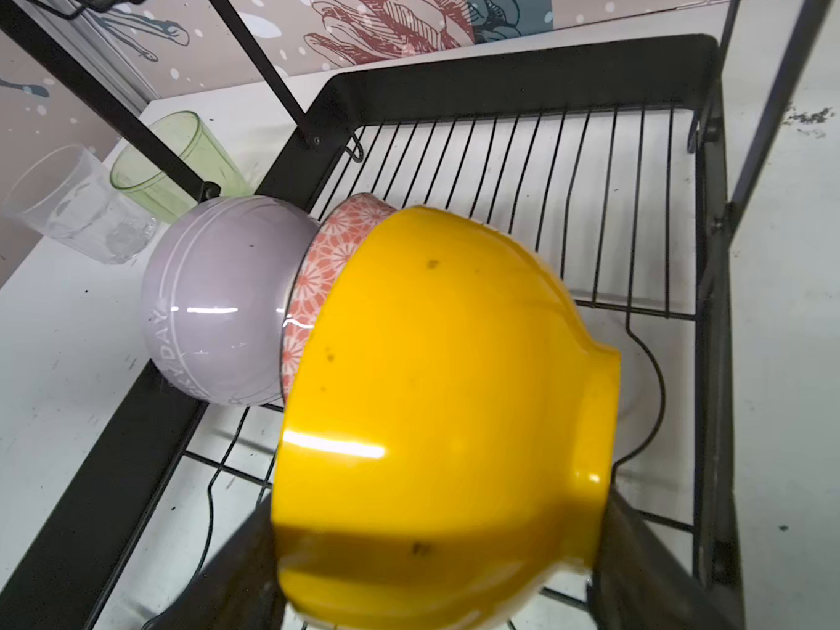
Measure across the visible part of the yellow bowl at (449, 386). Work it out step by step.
Physical size ≈ 6.2 cm
Edges: (286, 404), (611, 462)
Size in pixels = sqrt((611 - 286)^2 + (462 - 404)^2) = 330 px
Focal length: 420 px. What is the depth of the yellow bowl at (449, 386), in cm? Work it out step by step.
Distance = focal length * physical size / size in pixels = 420 * 6.2 / 330 = 7.9 cm
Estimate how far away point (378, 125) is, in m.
0.378
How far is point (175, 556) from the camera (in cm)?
24.9
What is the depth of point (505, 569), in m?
0.075
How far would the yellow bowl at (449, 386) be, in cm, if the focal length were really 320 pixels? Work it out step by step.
Distance = focal length * physical size / size in pixels = 320 * 6.2 / 330 = 6.0 cm
